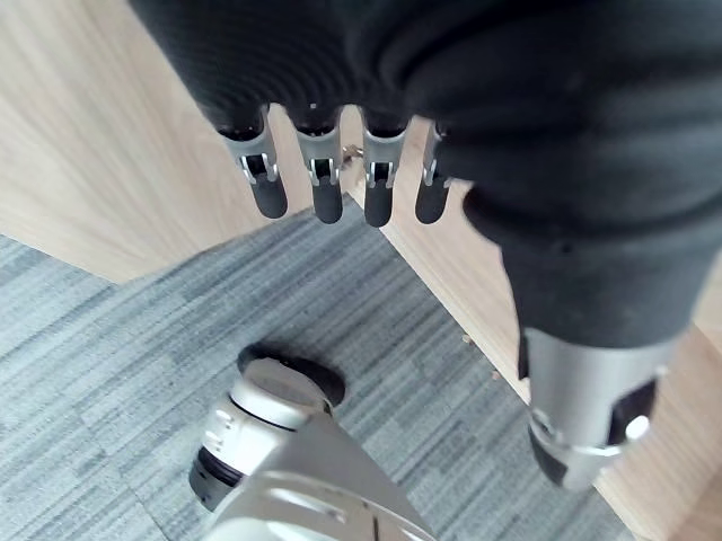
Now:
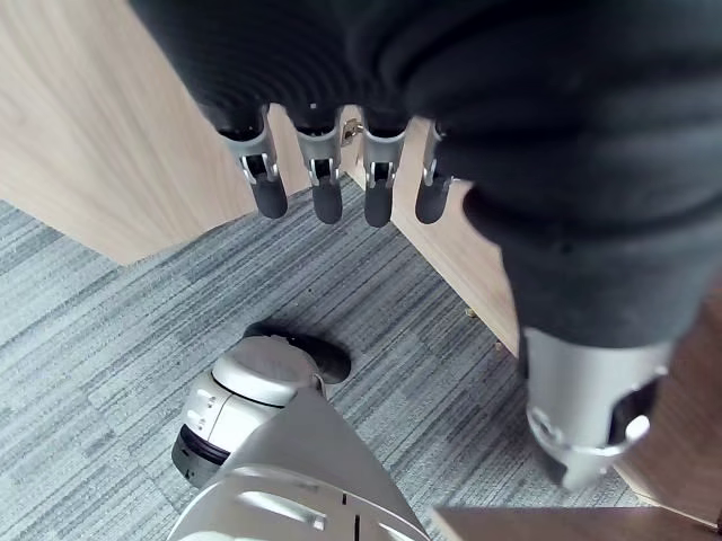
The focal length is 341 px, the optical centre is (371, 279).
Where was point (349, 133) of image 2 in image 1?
[348, 157]
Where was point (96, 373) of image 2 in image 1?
[89, 392]
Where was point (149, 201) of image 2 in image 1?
[143, 227]
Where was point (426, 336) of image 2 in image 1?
[423, 362]
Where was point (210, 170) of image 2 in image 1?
[206, 197]
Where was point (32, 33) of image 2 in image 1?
[13, 80]
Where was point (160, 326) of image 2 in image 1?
[155, 345]
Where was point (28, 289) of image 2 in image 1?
[25, 304]
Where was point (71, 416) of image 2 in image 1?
[64, 434]
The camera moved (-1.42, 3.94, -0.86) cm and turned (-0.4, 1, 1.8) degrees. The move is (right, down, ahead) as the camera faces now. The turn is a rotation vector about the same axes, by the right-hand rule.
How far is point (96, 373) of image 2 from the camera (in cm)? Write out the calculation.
Same point in image 1: (89, 392)
Lens distortion: small
Corrected for the turn = (89, 392) rotated by (0.4, -1, -1.8) degrees = (83, 400)
Shift in y = 400 − 373 = 27 px
Pixels from centre = 400 − 279 = 121 px
Depth = (focal length × move down − pixels from centre × move ahead) / shift = (341 × 3.94 − 121 × (-0.86)) / 27 = (1343.54 − (-104.06)) / 27 = 1447.6 / 27 = 53.6 cm
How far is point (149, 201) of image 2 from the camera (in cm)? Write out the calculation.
Same point in image 1: (143, 227)
Lens distortion: small
Corrected for the turn = (143, 227) rotated by (0.4, -1, -1.8) degrees = (132, 231)
Shift in y = 231 − 201 = 30 px
Pixels from centre = 231 − 279 = -48 px
Depth = (focal length × move down − pixels from centre × move ahead) / shift = (341 × 3.94 − (-48) × (-0.86)) / 30 = (1343.54 − 41.28) / 30 = 1302.26 / 30 = 43.4 cm
